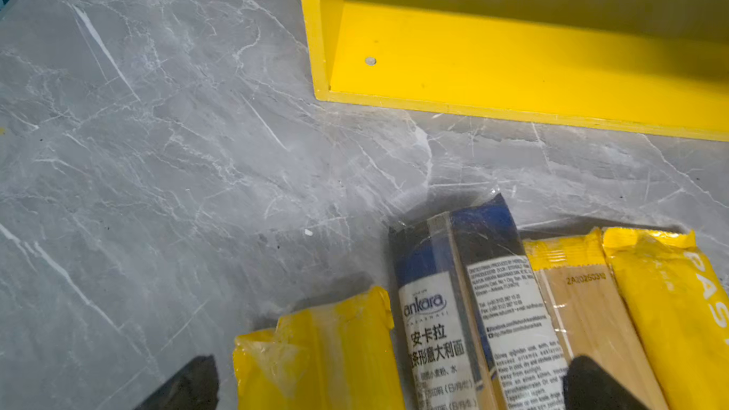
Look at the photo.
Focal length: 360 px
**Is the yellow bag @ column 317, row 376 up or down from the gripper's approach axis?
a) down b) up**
a)

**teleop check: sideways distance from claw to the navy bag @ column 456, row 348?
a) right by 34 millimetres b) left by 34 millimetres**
a)

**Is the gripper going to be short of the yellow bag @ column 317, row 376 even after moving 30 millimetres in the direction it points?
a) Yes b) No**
a)

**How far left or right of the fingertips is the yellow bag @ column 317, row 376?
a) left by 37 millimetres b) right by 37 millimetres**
a)

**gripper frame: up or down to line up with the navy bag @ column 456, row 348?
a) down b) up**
a)

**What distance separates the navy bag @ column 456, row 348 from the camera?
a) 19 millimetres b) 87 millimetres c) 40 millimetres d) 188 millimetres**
d)

